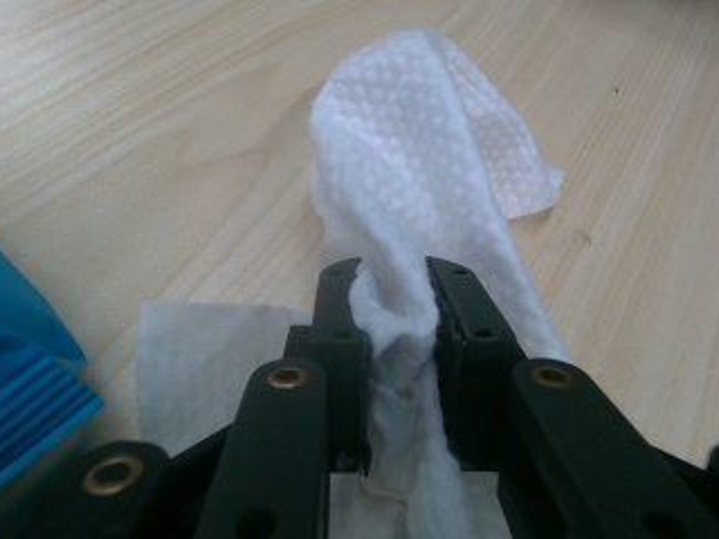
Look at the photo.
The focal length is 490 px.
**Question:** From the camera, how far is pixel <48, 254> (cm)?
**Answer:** 11.2 centimetres.

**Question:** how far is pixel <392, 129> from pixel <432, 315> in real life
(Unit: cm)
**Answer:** 5.2 centimetres.

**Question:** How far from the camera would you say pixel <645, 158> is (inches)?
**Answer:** 6.8 inches.

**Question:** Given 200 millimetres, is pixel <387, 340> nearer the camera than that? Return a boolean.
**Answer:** True

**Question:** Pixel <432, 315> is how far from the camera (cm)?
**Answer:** 8.5 centimetres.

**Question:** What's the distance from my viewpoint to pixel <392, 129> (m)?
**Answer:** 0.116 metres.

